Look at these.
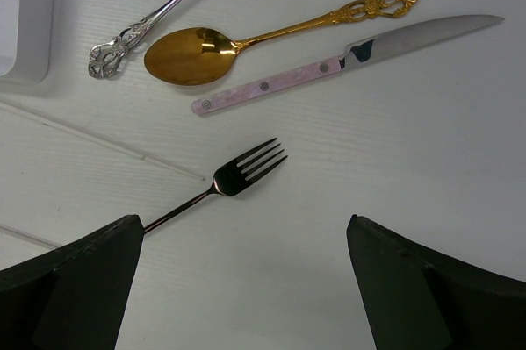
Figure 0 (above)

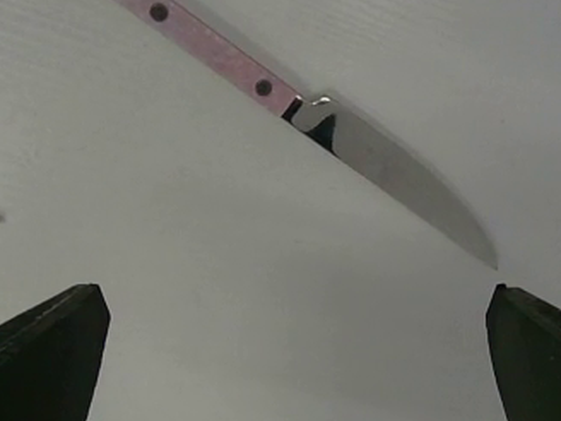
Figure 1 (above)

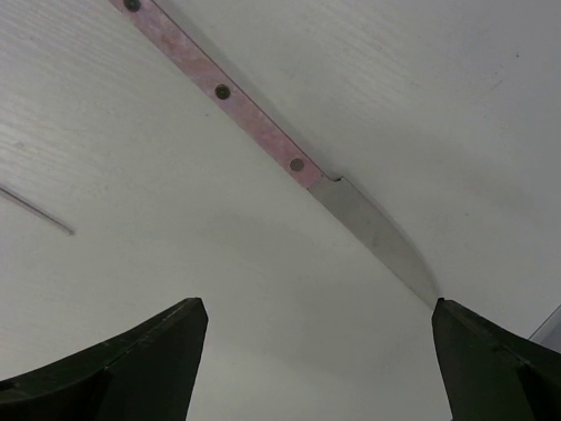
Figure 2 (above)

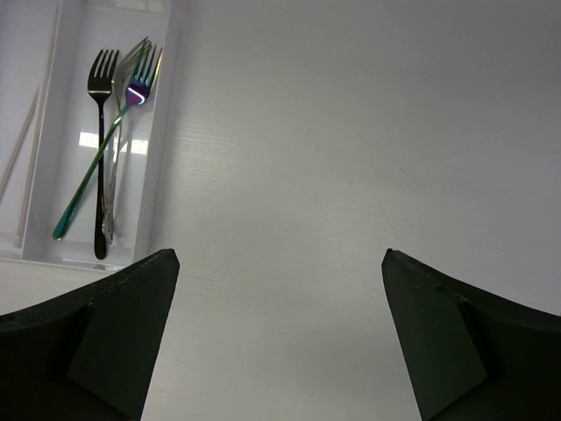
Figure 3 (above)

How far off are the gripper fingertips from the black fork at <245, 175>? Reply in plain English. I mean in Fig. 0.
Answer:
11.0 centimetres, roughly.
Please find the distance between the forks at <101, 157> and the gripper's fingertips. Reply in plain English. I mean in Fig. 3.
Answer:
That's about 26.1 centimetres.
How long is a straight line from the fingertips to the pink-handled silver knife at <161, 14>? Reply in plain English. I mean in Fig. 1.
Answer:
Distance is 13.6 centimetres.
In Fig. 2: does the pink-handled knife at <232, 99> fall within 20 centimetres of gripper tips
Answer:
yes
